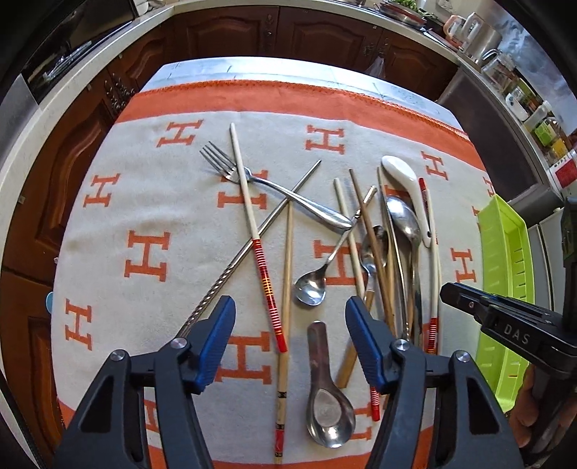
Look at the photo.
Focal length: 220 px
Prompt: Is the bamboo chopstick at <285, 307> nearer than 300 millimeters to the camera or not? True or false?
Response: True

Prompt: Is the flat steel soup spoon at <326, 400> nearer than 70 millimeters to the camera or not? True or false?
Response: False

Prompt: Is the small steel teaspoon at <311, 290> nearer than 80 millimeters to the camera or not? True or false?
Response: False

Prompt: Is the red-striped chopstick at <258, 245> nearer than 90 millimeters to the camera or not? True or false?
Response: False

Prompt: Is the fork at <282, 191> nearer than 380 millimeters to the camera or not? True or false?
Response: True

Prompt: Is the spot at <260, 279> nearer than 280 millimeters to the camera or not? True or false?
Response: True

